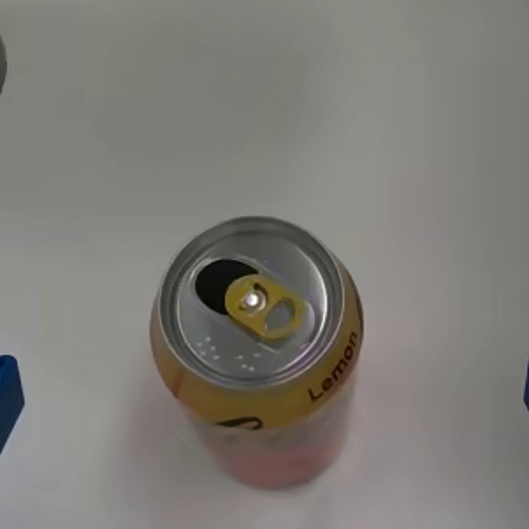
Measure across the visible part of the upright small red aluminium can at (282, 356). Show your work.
Physical span ≈ 6.2 cm
Edge pixels: (150, 333), (356, 369)
Span in the image = √((356 − 150)² + (369 − 333)²) = 209 px
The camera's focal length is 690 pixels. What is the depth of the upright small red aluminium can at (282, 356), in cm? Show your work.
Depth = focal length × physical span ÷ span in the image = 690 × 6.2 ÷ 209 = 20.5 cm
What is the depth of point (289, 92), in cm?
41.1
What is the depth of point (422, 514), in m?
0.281
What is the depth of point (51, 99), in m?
0.417
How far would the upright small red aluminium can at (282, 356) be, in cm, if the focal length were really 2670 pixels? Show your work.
Depth = focal length × physical span ÷ span in the image = 2670 × 6.2 ÷ 209 = 79.2 cm
